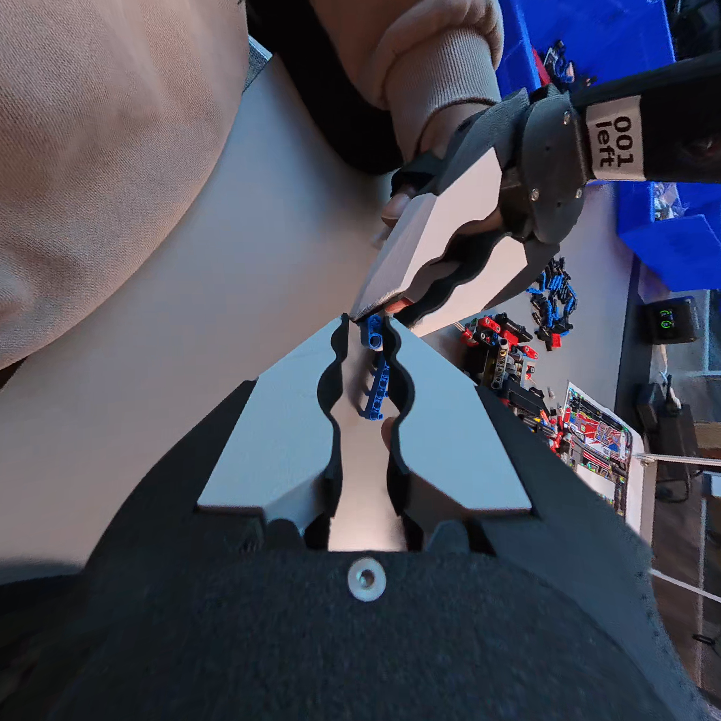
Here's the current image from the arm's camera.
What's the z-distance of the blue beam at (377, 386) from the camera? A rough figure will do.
Maybe 23 centimetres.
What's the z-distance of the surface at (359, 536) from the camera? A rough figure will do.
Maybe 24 centimetres.
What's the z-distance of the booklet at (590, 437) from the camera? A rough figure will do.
Maybe 42 centimetres.
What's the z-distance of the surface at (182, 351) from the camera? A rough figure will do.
Maybe 19 centimetres.
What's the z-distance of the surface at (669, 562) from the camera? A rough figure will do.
Maybe 231 centimetres.
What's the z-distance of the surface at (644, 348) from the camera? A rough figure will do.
Maybe 55 centimetres.
